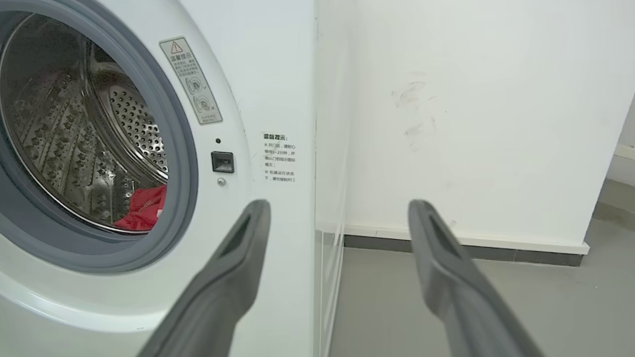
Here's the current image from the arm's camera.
the point at (x=226, y=123) depth estimate	358 mm
the point at (x=148, y=76) depth estimate	351 mm
the point at (x=264, y=141) depth estimate	337 mm
the point at (x=304, y=78) depth estimate	310 mm
the point at (x=587, y=173) depth estimate	896 mm
the point at (x=585, y=91) depth estimate	831 mm
the point at (x=575, y=253) camera depth	966 mm
